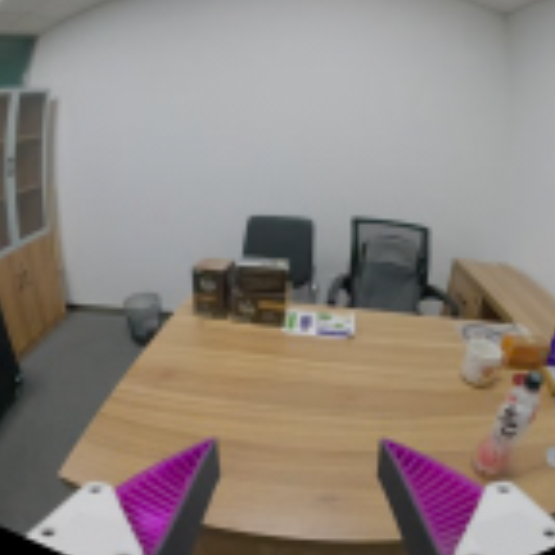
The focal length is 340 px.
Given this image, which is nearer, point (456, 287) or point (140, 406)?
point (140, 406)

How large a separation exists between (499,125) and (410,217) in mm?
904

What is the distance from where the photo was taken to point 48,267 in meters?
2.084

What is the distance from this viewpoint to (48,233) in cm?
205.7

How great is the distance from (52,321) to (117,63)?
194.1 centimetres

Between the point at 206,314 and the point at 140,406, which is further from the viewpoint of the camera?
the point at 206,314

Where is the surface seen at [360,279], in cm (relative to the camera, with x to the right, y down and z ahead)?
(38.8, 0.4, 155.8)

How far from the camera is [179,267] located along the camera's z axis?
2.226m

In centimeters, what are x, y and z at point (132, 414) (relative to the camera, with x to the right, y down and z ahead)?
(-28.5, 25.4, 57.1)

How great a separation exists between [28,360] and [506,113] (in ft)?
11.607

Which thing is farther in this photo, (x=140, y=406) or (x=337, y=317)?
(x=337, y=317)

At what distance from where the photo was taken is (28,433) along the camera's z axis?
120.8 cm

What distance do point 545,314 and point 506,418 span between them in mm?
1010

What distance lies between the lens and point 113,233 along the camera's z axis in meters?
2.193

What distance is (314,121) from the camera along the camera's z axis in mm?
1812

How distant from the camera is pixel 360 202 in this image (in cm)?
194.6

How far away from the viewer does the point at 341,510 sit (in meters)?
0.398

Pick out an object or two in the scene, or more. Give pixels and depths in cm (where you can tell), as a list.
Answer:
- brown box (237, 287): 88.7 cm
- wooden cabinet (13, 217)
- wooden table (275, 410): 60.8 cm
